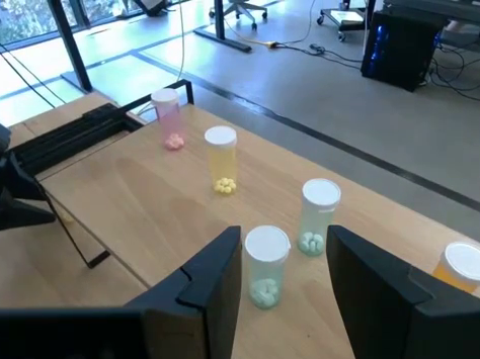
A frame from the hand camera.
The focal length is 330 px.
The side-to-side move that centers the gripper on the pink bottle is 10.1 cm left.
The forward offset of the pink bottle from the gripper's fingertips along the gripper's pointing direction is 23.0 cm.
